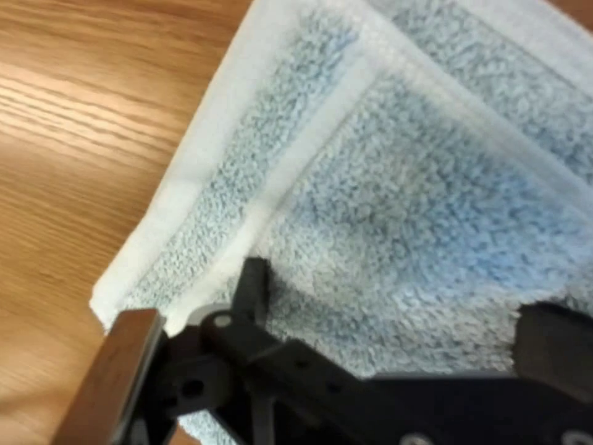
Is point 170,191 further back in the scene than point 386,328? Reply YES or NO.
YES
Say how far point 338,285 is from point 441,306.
3.2 cm
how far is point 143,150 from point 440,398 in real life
13.7 cm
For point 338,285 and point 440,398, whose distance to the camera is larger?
point 338,285
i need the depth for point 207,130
15.3 cm
